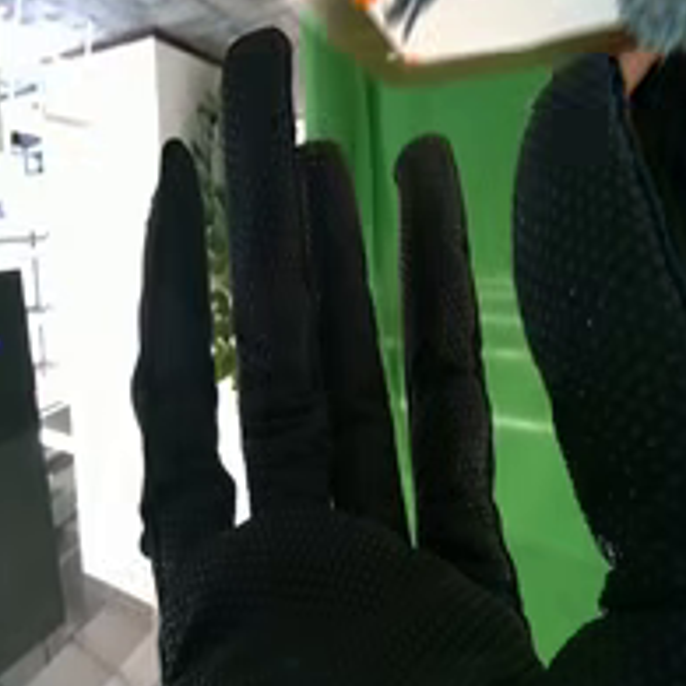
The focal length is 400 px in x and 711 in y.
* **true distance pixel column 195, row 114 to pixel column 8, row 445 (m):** 2.14
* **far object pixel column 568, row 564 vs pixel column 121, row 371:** pixel column 121, row 371
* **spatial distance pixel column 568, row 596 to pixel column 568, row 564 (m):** 0.06
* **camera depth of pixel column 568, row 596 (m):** 1.22
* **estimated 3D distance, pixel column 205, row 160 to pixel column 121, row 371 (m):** 0.97
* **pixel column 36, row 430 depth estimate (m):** 0.63
